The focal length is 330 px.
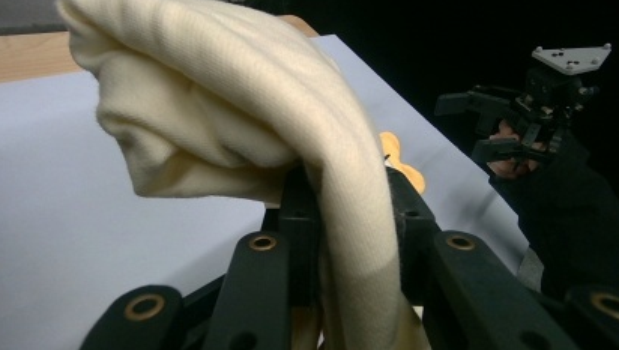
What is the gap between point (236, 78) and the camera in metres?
0.070

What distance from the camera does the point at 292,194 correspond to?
0.284 feet

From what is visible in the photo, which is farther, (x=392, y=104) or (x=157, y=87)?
(x=392, y=104)

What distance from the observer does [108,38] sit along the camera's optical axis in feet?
0.260

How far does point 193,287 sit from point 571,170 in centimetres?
39.7

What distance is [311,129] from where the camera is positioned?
0.071 m

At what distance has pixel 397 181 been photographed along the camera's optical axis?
9.8 cm

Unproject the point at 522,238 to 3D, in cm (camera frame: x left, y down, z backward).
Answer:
(-32.1, 9.5, -48.9)

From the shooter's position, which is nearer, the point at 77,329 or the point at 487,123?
the point at 77,329

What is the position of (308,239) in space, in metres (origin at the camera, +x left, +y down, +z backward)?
(0.000, 0.015, -0.076)

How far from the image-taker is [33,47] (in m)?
0.361

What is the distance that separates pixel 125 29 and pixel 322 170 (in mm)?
55

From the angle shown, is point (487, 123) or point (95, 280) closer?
point (95, 280)

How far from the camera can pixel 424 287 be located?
0.077 m

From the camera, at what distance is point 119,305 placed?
0.188ft

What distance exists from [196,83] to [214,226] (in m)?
0.243

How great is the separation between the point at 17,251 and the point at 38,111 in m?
0.141

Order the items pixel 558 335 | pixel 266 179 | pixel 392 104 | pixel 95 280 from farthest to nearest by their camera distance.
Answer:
1. pixel 392 104
2. pixel 95 280
3. pixel 266 179
4. pixel 558 335

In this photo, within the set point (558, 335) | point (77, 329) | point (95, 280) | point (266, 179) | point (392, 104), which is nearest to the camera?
point (558, 335)

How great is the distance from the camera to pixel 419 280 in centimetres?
7.9

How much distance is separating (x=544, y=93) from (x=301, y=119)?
0.363 meters

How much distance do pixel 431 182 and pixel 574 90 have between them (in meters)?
0.207

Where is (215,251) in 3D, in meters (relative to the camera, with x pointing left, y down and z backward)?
(0.084, 0.068, -0.290)
